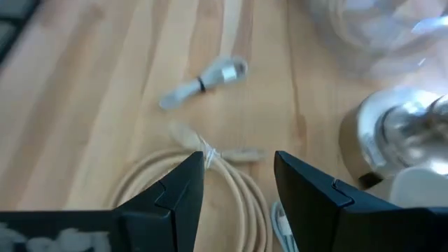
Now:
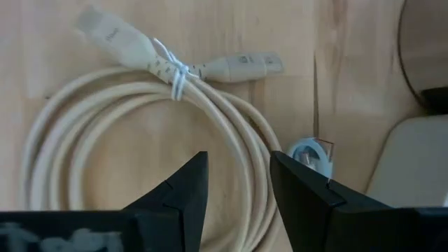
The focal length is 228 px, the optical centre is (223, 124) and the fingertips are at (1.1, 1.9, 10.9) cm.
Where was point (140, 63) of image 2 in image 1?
[191, 146]
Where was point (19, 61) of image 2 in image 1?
[128, 143]
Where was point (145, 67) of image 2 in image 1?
[194, 148]
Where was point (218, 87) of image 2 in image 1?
[230, 165]
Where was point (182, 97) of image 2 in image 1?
[210, 166]
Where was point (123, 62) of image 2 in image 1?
[182, 145]
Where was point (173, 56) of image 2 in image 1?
[208, 144]
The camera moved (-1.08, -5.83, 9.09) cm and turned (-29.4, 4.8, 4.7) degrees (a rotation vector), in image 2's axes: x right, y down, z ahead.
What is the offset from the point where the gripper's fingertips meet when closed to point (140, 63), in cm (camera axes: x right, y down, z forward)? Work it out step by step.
Match in image 1: (191, 146)
Lens distortion: small
Without the rotation = (191, 146) rotated by (29.4, -4.8, -4.7) degrees = (164, 26)
Shift in y = 26 - 63 = -37 px
Pixels from centre = 26 - 124 = -98 px
Depth = (focal length * move down - pixels from centre * move ahead) / shift = (228 * (-5.83) - (-98) * 9.09) / (-37) = (-1329.24 - (-890.82)) / (-37) = -438.42 / (-37) = 11.8 cm
Right of the camera = (x - centre x) * depth / focal length = (140 - 223) * 11.8 / 228 = -4.3 cm
Down from the camera = (y - centre y) * depth / focal length = (63 - 124) * 11.8 / 228 = -3.2 cm
Offset = (right, down, depth) - fingertips = (-4.3, -3.2, 11.8) - (1.1, 1.9, 10.9) = (-5.4, -5.1, 0.9) cm
Is that point where the fingertips would close? no
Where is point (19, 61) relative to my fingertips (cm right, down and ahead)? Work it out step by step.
Match in image 1: (128, 143)
Lens distortion: small
Without the rotation = (128, 143) rotated by (29.4, -4.8, -4.7) degrees = (92, 28)
Shift in x = 92 - 19 = 73 px
Pixels from centre = 92 - 223 = -131 px
Depth = (focal length * move right - pixels from centre * move ahead) / shift = (228 * (-1.08) - (-131) * 9.09) / 73 = (-246.24 - (-1190.79)) / 73 = 944.55 / 73 = 12.9 cm
Right of the camera = (x - centre x) * depth / focal length = (19 - 223) * 12.9 / 228 = -11.5 cm
Down from the camera = (y - centre y) * depth / focal length = (61 - 124) * 12.9 / 228 = -3.6 cm
Offset = (right, down, depth) - fingertips = (-11.5, -3.6, 12.9) - (1.1, 1.9, 10.9) = (-12.6, -5.5, 2.0) cm
Is that point where the fingertips would close? no
